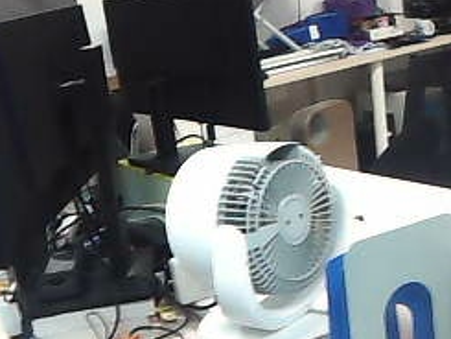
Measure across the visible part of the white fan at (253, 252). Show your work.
Actual span ~ 23.4 cm
Edges: (171, 263), (343, 241)
Span in pixels = sqrt((343 - 171)**2 + (263 - 241)**2) = 173 px
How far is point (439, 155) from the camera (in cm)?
233.2
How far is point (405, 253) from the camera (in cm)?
88.0
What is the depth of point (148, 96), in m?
1.794
